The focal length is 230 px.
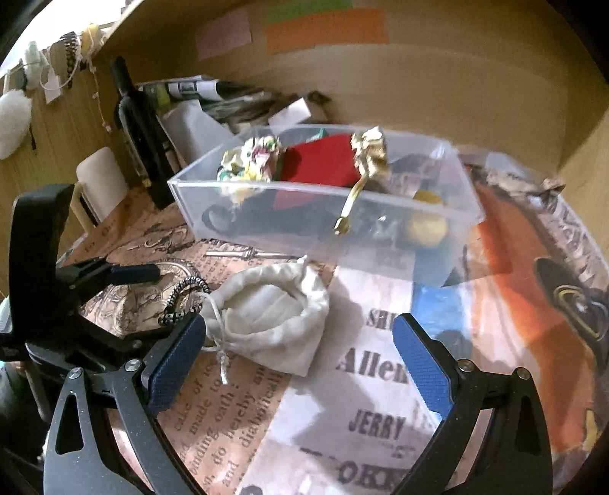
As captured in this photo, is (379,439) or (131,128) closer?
(379,439)

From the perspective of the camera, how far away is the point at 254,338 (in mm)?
119

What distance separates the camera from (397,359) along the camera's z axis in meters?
0.125

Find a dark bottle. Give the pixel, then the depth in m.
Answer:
(141,133), 0.265 m

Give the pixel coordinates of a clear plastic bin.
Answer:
(267, 229)

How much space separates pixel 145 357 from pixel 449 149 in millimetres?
287

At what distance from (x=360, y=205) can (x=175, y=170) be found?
0.325 metres

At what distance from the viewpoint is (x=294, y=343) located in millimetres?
126

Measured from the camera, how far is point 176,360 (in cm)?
7.7

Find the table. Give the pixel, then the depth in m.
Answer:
(373,419), 0.100 m

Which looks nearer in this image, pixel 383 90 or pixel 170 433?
pixel 170 433

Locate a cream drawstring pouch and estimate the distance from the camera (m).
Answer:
(270, 324), 0.135 m

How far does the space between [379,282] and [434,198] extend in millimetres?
104

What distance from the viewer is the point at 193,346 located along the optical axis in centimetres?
9.4

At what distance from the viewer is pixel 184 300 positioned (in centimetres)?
18.4

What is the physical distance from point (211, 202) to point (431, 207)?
6.69 inches

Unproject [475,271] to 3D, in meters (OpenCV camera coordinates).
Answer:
(0.154, 0.016, 0.163)

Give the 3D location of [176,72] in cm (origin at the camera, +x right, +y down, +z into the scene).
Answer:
(-29.2, -42.6, 37.6)

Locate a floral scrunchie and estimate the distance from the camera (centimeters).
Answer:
(251, 160), 18.5 centimeters

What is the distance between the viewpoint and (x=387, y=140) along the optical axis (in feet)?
0.789

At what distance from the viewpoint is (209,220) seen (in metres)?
0.215

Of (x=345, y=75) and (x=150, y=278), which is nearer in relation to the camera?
(x=150, y=278)

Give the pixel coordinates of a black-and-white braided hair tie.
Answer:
(183, 301)
